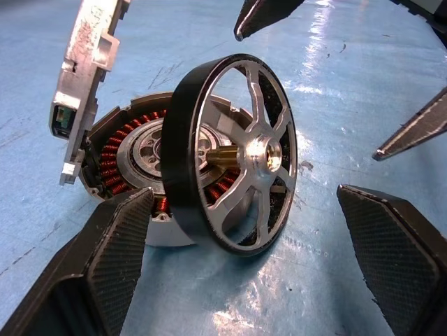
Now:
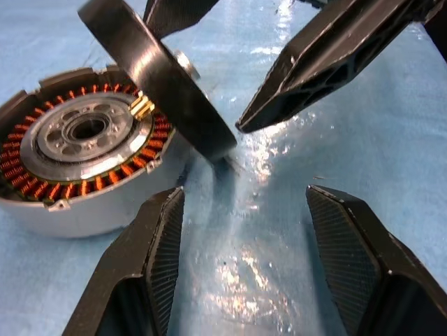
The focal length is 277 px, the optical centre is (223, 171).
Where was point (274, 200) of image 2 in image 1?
[334, 236]
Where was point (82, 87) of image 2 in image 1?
[165, 109]
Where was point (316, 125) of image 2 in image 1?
[370, 170]
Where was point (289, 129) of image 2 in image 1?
[346, 171]
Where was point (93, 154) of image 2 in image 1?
hidden
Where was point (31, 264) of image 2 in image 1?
hidden
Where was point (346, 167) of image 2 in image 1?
hidden
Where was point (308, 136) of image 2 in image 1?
[363, 179]
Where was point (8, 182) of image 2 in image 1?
[108, 188]
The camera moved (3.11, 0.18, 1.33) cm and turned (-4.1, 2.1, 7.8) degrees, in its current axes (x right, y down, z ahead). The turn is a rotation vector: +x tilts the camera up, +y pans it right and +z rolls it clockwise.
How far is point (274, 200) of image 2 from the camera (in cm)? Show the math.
Same point in image 1: (334, 236)
Lens distortion: small
With the camera's turn undone = (334, 236) rotated by (4.1, -2.1, -7.8) degrees = (327, 200)
Disparity in x = 327 - 274 = 53 px
Pixels from centre = 327 - 223 = 104 px
Depth = (focal length * move right - pixels from centre * move ahead) / disparity = (277 * 3.11 - 104 * 1.33) / 53 = (861.47 - 138.32) / 53 = 723.15 / 53 = 13.6 cm
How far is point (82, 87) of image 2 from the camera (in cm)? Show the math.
Same point in image 1: (165, 109)
Lens distortion: small
With the camera's turn undone = (165, 109) rotated by (4.1, -2.1, -7.8) degrees = (144, 97)
Disparity in x = 144 - 82 = 62 px
Pixels from centre = 144 - 223 = -79 px
Depth = (focal length * move right - pixels from centre * move ahead) / disparity = (277 * 3.11 - (-79) * 1.33) / 62 = (861.47 - (-105.07)) / 62 = 966.54 / 62 = 15.6 cm
